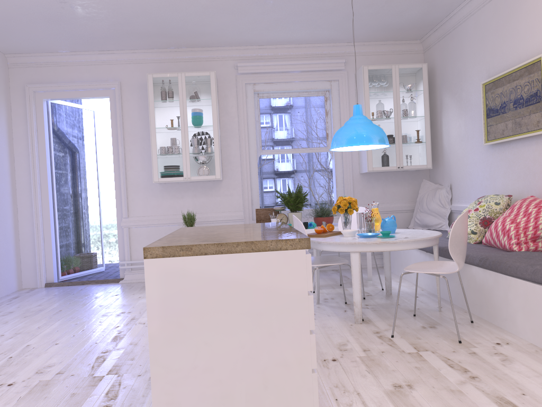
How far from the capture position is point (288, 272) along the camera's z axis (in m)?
1.86

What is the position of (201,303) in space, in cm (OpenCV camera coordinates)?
(-27, 39, 184)

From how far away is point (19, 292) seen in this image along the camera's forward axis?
5705mm

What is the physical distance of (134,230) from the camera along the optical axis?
6.02m

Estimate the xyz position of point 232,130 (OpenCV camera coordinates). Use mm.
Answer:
(-497, -949, 6078)

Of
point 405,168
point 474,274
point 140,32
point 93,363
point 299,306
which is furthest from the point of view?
point 405,168

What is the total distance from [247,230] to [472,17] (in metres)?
3.93

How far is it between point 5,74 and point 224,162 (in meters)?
2.89

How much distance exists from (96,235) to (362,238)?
455 cm

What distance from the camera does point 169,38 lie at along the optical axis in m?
5.58

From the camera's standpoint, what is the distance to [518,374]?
248cm

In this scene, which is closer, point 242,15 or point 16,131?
point 242,15

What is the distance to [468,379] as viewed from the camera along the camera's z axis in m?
2.46

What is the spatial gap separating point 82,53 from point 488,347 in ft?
18.0

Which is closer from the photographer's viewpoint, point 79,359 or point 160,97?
point 79,359

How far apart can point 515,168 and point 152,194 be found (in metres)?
4.15

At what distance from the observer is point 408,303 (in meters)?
4.14

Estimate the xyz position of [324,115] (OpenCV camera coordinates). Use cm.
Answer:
(71, -118, 630)

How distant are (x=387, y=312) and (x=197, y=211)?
9.93ft

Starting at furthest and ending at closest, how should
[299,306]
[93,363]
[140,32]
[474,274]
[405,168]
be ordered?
[405,168] → [140,32] → [474,274] → [93,363] → [299,306]

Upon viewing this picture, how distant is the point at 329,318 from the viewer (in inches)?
149

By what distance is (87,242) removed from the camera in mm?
6721
